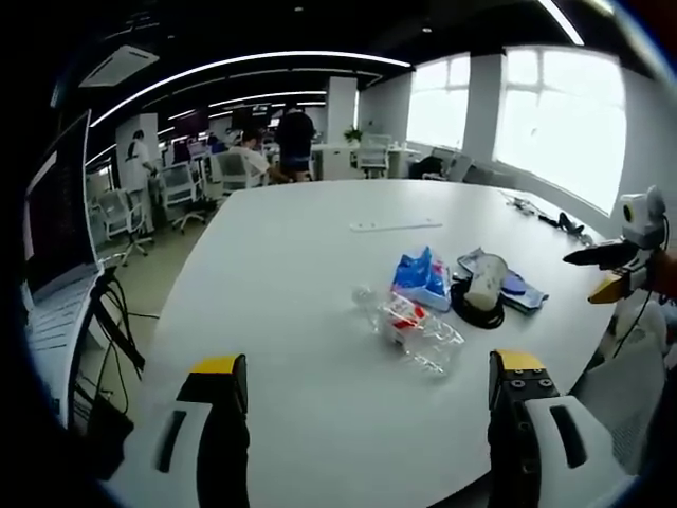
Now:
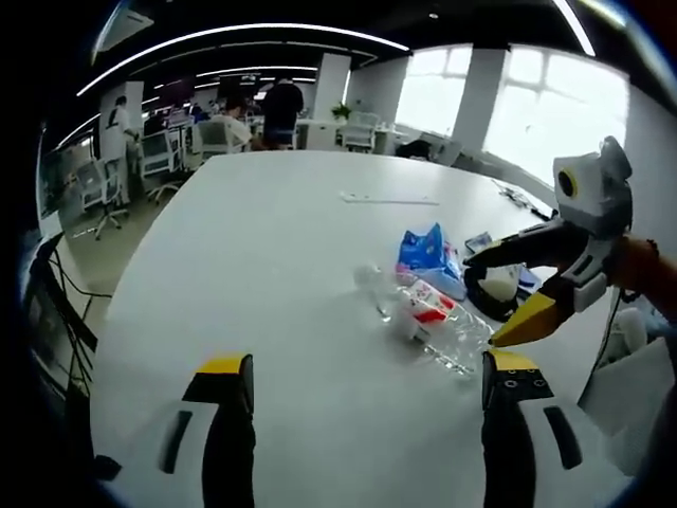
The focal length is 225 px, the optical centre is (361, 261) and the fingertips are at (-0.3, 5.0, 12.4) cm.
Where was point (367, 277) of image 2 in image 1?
[361, 297]
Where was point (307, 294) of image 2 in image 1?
[315, 312]
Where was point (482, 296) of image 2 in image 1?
[467, 307]
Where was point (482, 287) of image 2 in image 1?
[467, 299]
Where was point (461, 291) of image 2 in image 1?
[446, 304]
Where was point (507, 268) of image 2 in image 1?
[485, 280]
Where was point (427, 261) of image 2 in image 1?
[416, 281]
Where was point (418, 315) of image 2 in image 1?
[394, 324]
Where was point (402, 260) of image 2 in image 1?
[396, 281]
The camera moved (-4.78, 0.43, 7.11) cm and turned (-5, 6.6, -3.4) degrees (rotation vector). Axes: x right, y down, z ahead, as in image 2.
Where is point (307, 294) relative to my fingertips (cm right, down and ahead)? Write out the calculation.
In image 1: (315, 312)
Lens distortion: small
With the camera's turn undone = (315, 312) rotated by (5, -6.6, 3.4) degrees = (286, 289)
Shift in x = 286 - 307 = -21 px
Pixels from centre = 286 - 361 = -75 px
Depth = (focal length * move right - pixels from centre * move ahead) / shift = (225 * (-4.78) - (-75) * 7.11) / (-21) = (-1075.5 - (-533.25)) / (-21) = -542.25 / (-21) = 25.8 cm
Right of the camera ~ -6.4 cm
Down from the camera ~ 4.0 cm
From the fingertips = (right, down, depth) - fingertips = (-6.4, 4.0, 25.8) - (-0.3, 5.0, 12.4) = (-6.1, -1.0, 13.4) cm
Between the fingers? no
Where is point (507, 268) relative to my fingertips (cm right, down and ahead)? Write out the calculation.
In image 1: (485, 280)
Lens distortion: too large to triangulate
Estimated depth ~ 27.5 cm
Right of the camera ~ 21.1 cm
Down from the camera ~ 1.0 cm
From the fingertips = (right, down, depth) - fingertips = (21.1, 1.0, 27.5) - (-0.3, 5.0, 12.4) = (21.4, -4.0, 15.1) cm
Between the fingers? no
